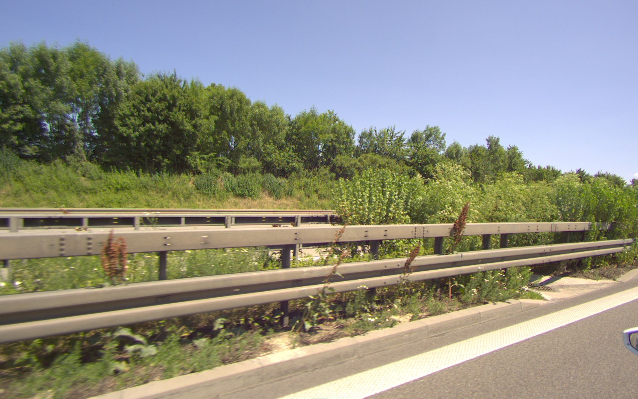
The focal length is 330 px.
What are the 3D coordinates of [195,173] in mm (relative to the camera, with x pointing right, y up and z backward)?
(-10465, 2250, -27290)

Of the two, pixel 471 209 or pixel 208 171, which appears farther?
pixel 208 171

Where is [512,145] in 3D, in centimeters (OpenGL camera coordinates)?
(3463, 990, -5940)

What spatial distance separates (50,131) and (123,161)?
845 centimetres

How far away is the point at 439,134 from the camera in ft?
143

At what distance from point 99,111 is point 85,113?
128 centimetres

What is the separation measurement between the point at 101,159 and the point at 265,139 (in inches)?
550

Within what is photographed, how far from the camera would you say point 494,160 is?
54225 millimetres

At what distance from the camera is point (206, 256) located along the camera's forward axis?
12.9 ft

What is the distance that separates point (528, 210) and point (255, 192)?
23.2 m

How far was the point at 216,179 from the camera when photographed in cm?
2680

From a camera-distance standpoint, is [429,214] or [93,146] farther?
[93,146]

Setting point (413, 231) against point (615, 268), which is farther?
point (615, 268)

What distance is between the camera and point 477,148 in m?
51.9

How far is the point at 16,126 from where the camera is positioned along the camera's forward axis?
70.1ft

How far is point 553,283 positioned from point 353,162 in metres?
30.2

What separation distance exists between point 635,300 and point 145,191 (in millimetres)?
25966

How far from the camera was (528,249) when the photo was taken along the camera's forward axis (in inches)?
236

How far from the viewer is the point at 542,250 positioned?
20.9 ft

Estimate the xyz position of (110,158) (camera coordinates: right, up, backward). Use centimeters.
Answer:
(-1639, 321, -2541)

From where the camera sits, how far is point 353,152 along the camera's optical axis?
40.0 m

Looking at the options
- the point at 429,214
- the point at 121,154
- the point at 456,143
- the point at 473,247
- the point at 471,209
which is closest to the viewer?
the point at 473,247

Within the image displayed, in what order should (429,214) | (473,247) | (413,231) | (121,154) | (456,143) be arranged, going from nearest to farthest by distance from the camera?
1. (413,231)
2. (473,247)
3. (429,214)
4. (121,154)
5. (456,143)
